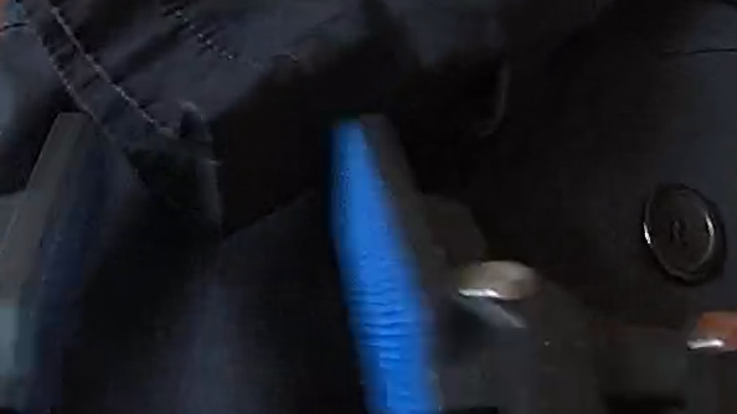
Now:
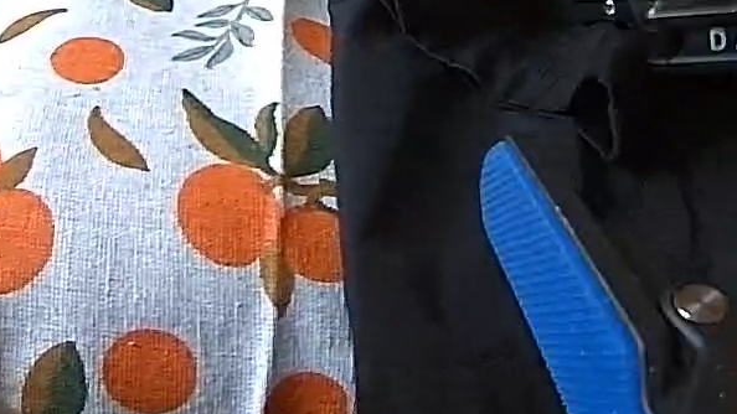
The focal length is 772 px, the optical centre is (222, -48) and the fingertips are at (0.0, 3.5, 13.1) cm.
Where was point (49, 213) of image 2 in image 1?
out of view
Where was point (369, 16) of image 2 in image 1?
[5, 162]
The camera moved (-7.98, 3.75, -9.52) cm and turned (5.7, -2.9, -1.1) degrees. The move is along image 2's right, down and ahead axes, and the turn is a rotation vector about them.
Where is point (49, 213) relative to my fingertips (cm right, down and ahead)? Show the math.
In image 1: out of view, so can't triangulate
Depth by eye ~ 17.1 cm
Right of the camera ~ -4.1 cm
Down from the camera ~ 6.2 cm
Offset = (right, down, depth) - fingertips = (-4.1, 6.2, 17.1) - (0.0, 3.5, 13.1) = (-4.1, 2.7, 4.0) cm
If I closed now, would that point be between the fingertips? no
